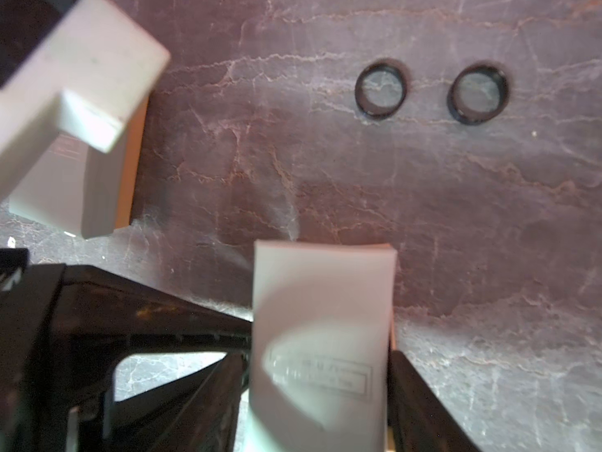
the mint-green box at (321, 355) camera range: 9 centimetres
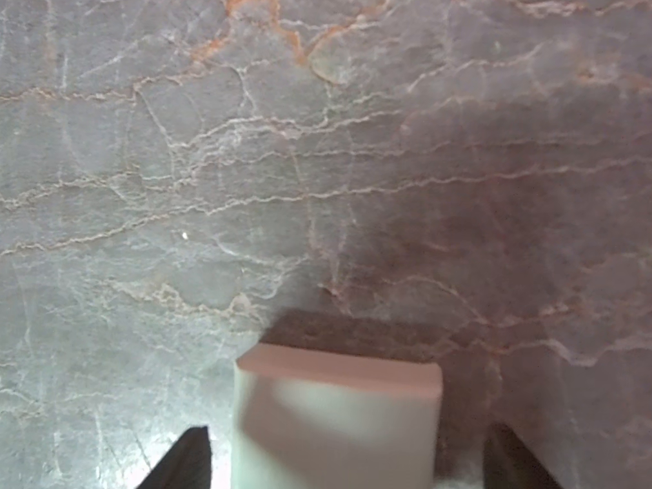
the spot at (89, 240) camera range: 14 centimetres
